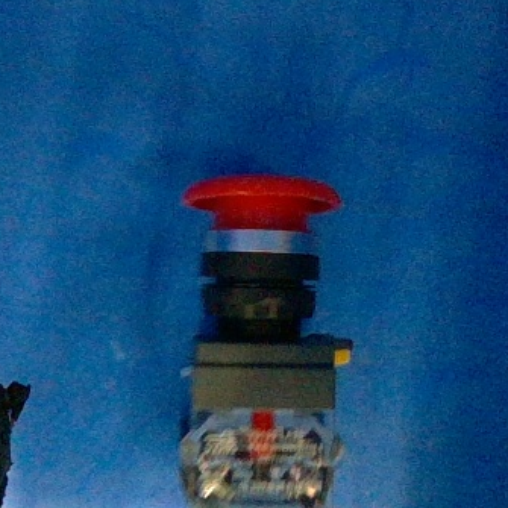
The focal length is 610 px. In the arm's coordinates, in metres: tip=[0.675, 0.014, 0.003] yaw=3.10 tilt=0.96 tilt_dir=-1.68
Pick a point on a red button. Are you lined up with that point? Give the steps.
Red button: at (258, 343)
Going straight down, the gripper lands at: (226, 453)
Gap right in the image ≈ 0.007 m
Gap up in the image ≈ 0.027 m
Image right, in the arm's axes = (cos(yaw), sin(yaw)) = (cos(3.10), sin(3.10)) = (-0.999, 0.042)
Image up, in the arm's axes = (-sin(yaw), cos(yaw)) = (-0.042, -0.999)
Move = gap right · image right + gap up · image up = 0.007 · (-0.999, 0.042) + 0.027 · (-0.042, -0.999) = (-0.008, -0.027) m
Target = tip + move = (0.675, 0.014) + (-0.008, -0.027) = (0.667, -0.013) m
Distance to move = √((-0.008)² + (-0.027)²) = 0.028 m
Lined up (within 0.02 m)? 0.028 ≥ 0.02, so no
